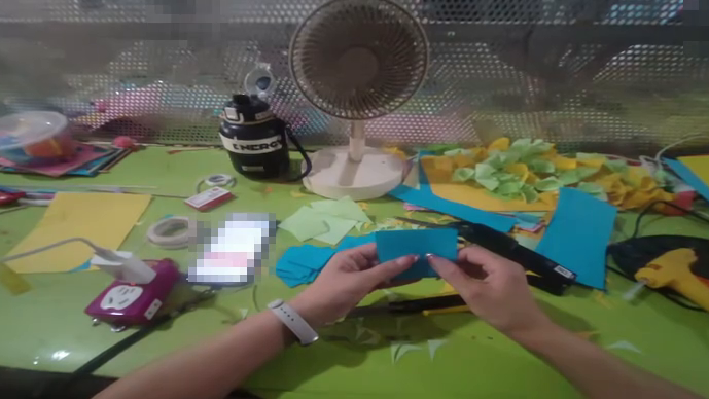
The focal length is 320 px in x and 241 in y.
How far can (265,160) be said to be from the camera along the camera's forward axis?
1.951 ft

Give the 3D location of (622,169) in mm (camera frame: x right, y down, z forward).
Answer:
(488, -67, 614)

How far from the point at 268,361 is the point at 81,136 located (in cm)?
82.7

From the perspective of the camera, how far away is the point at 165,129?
2.562ft

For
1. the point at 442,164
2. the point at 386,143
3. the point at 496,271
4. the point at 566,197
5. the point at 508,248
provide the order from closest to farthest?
1. the point at 496,271
2. the point at 508,248
3. the point at 566,197
4. the point at 442,164
5. the point at 386,143

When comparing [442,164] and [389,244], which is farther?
[442,164]

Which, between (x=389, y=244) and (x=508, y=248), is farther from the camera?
(x=508, y=248)

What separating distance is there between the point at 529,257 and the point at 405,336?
201 millimetres

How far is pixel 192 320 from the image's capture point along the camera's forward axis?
337mm

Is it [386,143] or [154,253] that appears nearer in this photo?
[154,253]

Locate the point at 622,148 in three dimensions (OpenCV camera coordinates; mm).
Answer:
(550, -133, 704)

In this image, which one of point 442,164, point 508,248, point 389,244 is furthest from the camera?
point 442,164

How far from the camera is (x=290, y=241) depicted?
0.462 metres

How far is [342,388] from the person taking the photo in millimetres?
270

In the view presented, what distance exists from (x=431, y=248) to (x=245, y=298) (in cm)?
23.8

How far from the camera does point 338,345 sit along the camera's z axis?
311 mm

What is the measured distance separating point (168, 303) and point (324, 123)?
543 mm

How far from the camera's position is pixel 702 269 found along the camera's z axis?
1.389 feet

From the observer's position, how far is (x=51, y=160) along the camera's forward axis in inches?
25.51

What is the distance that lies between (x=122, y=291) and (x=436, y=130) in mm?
714

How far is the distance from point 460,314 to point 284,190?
40.0 cm

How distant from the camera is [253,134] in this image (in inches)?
22.16

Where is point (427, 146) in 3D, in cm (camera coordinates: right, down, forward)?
(15.1, -14.2, 69.9)
